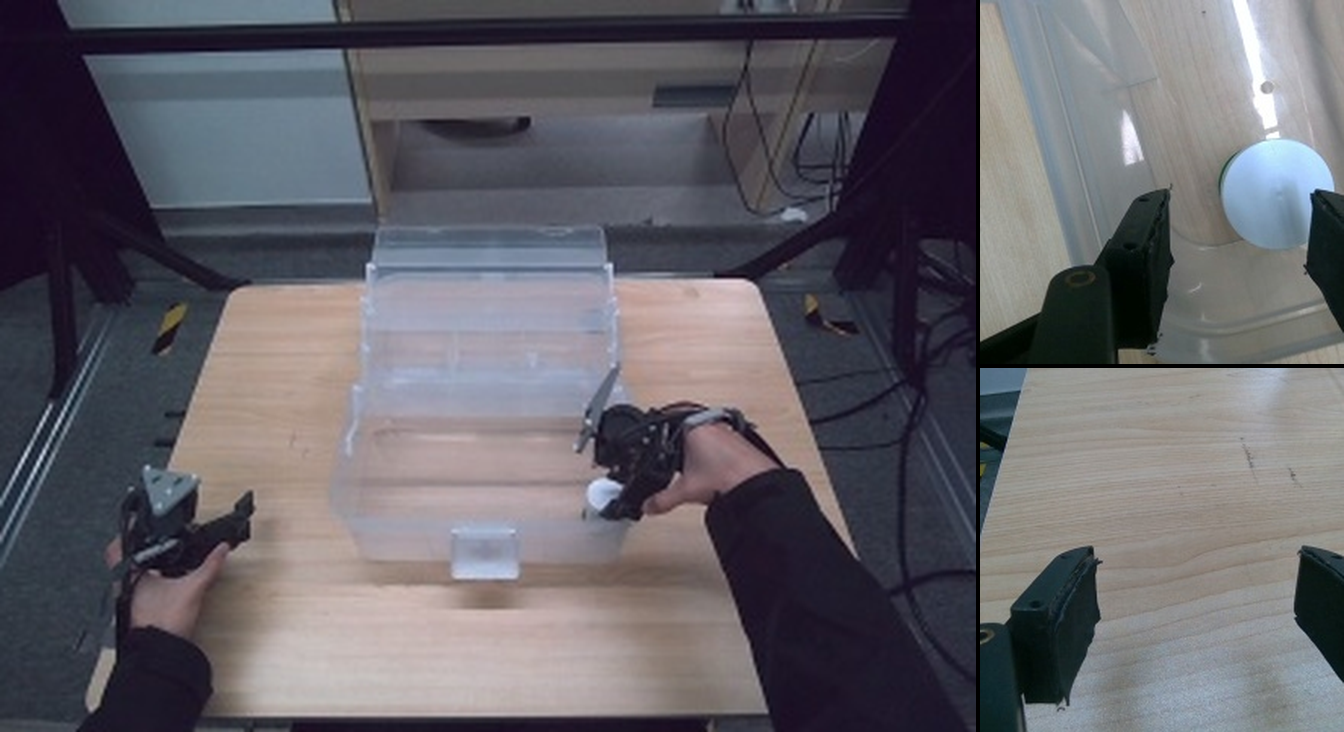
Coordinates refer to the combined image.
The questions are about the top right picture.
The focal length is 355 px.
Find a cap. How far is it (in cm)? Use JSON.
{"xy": [1273, 191], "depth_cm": 11.0}
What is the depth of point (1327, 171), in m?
0.11
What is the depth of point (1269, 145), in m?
0.11
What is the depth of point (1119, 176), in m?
0.18
